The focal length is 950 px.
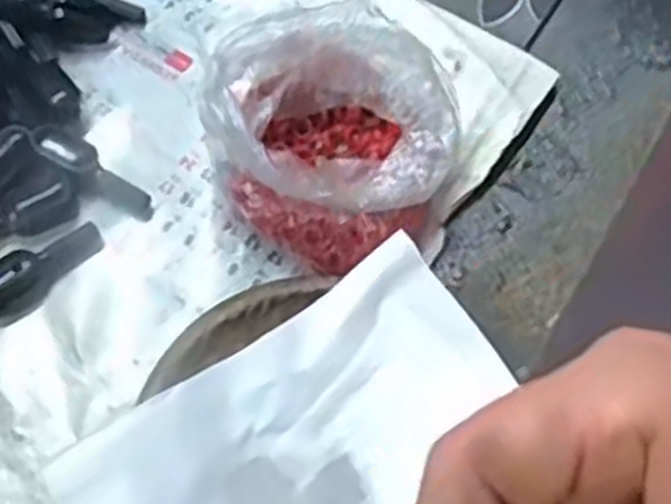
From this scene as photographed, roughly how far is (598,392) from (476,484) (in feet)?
0.10

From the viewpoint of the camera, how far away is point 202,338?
27.8 cm

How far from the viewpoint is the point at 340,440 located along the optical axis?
0.28 m

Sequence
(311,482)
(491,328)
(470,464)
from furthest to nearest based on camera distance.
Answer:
(491,328) > (311,482) > (470,464)

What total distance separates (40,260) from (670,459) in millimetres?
195

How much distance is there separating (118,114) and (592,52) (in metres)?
0.17

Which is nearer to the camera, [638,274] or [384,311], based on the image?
[384,311]

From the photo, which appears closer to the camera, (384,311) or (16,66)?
(384,311)

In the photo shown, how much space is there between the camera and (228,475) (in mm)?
273

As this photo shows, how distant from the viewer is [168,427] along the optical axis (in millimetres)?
268

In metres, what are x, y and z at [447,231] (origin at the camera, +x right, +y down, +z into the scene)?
(0.037, -0.007, 0.316)

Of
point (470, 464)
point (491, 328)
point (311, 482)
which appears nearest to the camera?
point (470, 464)

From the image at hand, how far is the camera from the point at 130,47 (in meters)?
0.34

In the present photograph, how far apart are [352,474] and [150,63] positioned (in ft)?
0.53

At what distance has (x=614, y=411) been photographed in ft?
0.60

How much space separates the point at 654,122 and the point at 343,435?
0.16 meters

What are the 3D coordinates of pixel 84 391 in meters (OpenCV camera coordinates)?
(-0.075, 0.042, 0.287)

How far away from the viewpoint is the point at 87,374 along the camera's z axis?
290 millimetres

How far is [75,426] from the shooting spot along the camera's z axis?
11.13 inches

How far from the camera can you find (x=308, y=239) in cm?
29.2

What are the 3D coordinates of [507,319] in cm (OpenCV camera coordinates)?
(5.5, 2.2, 30.5)

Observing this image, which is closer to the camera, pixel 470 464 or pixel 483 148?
pixel 470 464

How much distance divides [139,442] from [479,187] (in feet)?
0.46
